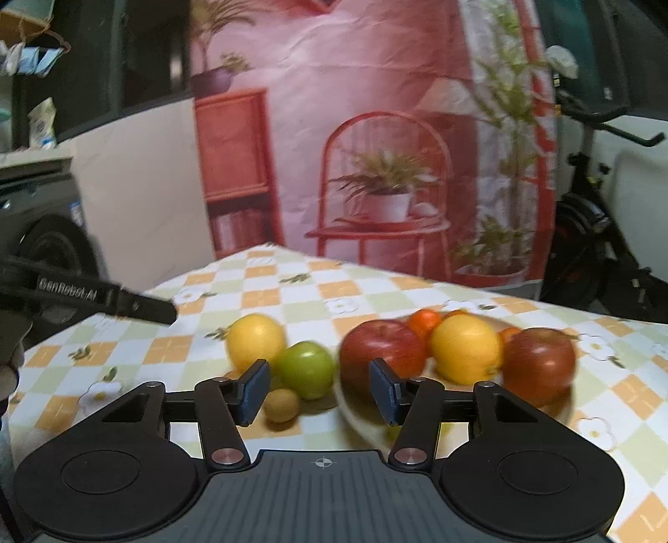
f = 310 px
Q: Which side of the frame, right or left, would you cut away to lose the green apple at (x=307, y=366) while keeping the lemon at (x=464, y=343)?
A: left
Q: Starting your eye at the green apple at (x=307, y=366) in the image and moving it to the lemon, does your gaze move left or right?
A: right
